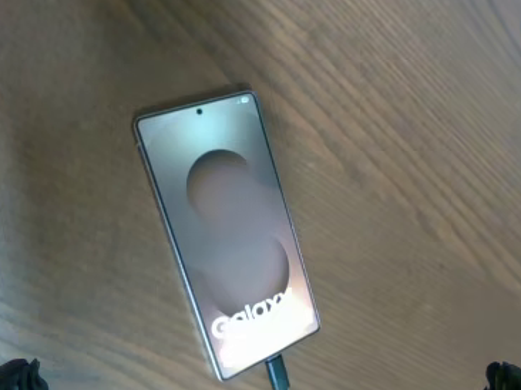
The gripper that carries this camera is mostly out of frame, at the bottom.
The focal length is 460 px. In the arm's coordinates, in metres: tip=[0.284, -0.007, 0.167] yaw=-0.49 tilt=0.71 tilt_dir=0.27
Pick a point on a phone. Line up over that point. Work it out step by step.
Phone: pixel (201, 140)
Spot straight below the gripper: (93, 291)
Offset right in the image: about 0.055 m
Offset up in the image: about 0.085 m
Image right, in the arm's axes = (cos(yaw), sin(yaw)) = (cos(-0.49), sin(-0.49)) = (0.882, -0.471)
Image up, in the arm's axes = (-sin(yaw), cos(yaw)) = (0.471, 0.882)
Move = offset right * image right + offset up * image up = 0.055 * (0.882, -0.471) + 0.085 * (0.471, 0.882) = (0.089, 0.049) m
New position = tip + move = (0.284, -0.007) + (0.089, 0.049) = (0.373, 0.042) m
Distance to move = sqrt(0.089^2 + 0.049^2) = 0.102 m
Lined up before the move (within 0.02 m)? 0.102 >= 0.02, so no
